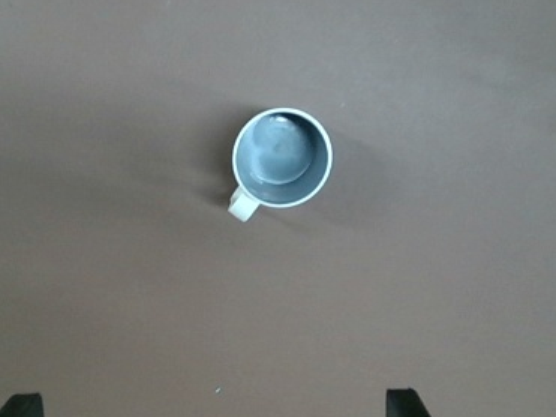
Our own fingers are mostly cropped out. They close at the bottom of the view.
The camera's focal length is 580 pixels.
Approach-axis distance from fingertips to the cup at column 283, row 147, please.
Around 0.412 metres.

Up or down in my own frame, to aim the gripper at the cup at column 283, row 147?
Up.

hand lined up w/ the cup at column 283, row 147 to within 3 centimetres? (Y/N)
N.

